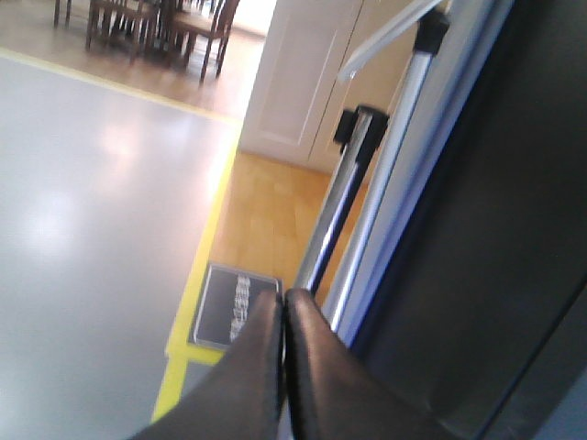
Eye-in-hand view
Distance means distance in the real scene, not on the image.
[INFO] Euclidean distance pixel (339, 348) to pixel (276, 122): 2.87 m
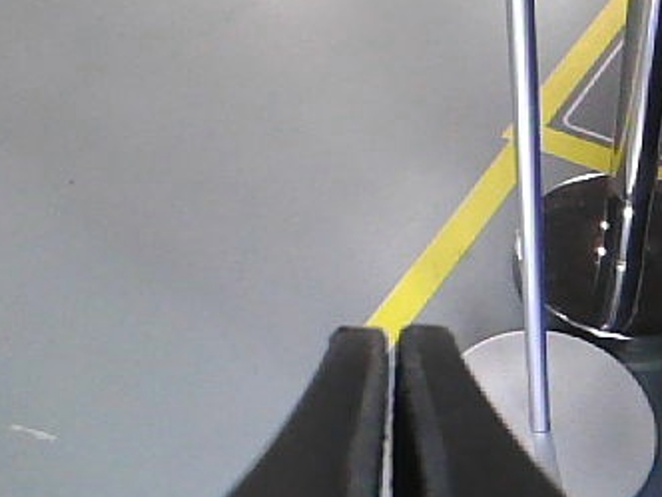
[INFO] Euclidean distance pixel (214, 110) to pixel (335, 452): 1.65 m
